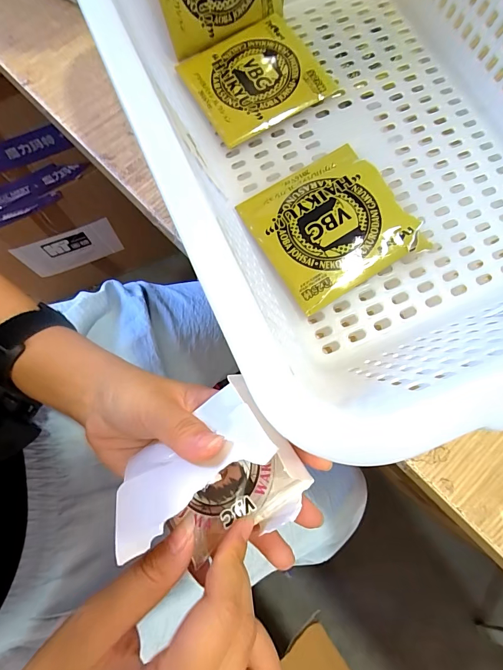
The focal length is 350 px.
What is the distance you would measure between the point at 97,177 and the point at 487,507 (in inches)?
29.41

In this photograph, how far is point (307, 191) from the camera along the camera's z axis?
0.730ft

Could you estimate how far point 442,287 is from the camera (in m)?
0.217

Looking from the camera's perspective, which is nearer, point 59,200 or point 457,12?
point 457,12

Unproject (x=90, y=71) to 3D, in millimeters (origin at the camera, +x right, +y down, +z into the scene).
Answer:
(-134, -221, 289)

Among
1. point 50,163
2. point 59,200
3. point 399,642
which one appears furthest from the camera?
point 399,642

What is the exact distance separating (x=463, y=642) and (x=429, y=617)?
0.078m

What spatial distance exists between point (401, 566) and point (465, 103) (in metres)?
0.997

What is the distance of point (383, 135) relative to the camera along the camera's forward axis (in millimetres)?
241

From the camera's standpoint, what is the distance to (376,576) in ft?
2.825

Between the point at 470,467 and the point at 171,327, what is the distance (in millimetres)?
317

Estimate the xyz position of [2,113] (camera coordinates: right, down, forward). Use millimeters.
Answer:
(-350, -310, 485)

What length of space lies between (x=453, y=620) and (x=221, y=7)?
3.855 ft

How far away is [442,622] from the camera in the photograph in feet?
2.672

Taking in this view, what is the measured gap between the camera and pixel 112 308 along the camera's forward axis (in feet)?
1.367

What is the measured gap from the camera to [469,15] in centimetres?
23.4

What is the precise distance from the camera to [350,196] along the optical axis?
218mm

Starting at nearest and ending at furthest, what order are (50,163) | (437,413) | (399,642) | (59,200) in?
1. (437,413)
2. (50,163)
3. (59,200)
4. (399,642)

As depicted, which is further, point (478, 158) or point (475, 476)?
point (478, 158)

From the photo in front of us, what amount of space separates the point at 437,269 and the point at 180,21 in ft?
0.809

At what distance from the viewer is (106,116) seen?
0.276 m

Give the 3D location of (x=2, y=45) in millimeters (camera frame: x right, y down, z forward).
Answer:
(-211, -246, 294)

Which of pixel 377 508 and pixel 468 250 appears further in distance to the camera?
pixel 377 508
